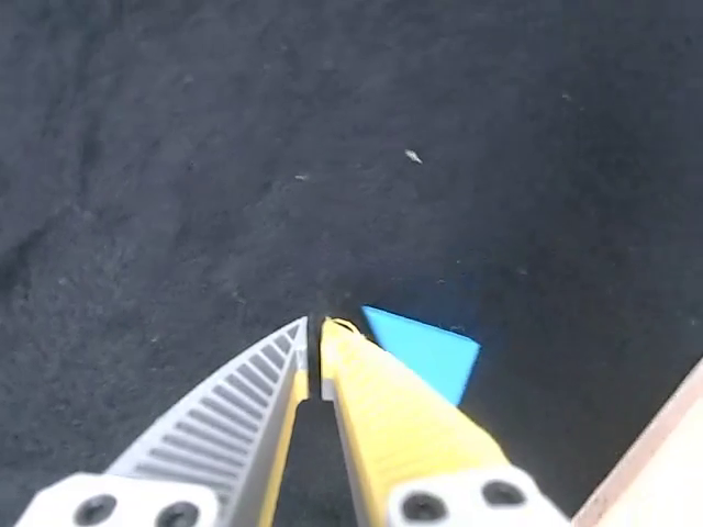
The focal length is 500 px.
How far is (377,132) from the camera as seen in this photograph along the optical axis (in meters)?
0.135

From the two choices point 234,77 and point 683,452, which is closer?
point 234,77

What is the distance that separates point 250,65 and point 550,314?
0.110 meters

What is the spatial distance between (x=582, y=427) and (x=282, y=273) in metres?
0.104

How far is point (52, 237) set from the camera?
0.131 metres

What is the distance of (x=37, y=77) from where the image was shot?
125 millimetres

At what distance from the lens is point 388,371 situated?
109 millimetres

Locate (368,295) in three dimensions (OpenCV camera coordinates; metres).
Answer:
(0.008, 0.011, 0.141)

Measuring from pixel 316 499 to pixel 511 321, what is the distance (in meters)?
0.078

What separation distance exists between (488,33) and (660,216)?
74 mm

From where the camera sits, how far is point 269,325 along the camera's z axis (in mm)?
140

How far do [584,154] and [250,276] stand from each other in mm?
100

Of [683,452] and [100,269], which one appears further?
[683,452]

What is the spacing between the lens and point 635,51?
13.9cm

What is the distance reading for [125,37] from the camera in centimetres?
12.5

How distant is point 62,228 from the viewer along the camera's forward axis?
131 mm

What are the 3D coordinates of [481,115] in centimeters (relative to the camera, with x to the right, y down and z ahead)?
(3.9, -3.9, 13.7)

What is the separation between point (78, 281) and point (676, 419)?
0.179 meters

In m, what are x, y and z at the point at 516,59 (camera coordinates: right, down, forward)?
(0.048, -0.054, 0.136)

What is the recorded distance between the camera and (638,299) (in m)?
0.151
